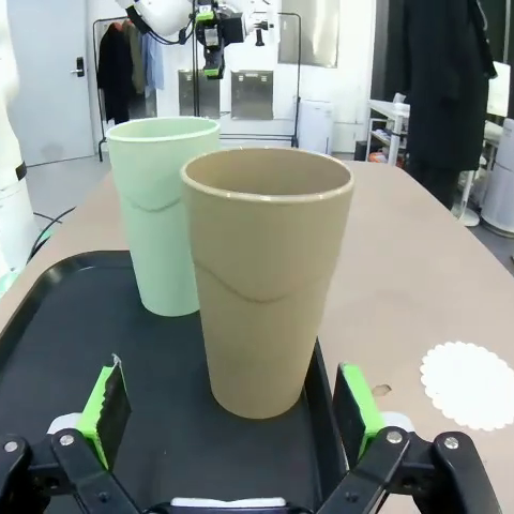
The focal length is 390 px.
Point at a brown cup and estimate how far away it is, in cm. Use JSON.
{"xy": [268, 208], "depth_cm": 15.1}
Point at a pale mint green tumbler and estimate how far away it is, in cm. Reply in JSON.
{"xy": [151, 149], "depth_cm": 24.4}
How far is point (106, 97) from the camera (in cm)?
337.8
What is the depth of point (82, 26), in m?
3.100
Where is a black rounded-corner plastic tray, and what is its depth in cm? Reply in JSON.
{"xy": [186, 449], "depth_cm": 21.9}
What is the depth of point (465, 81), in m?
1.481
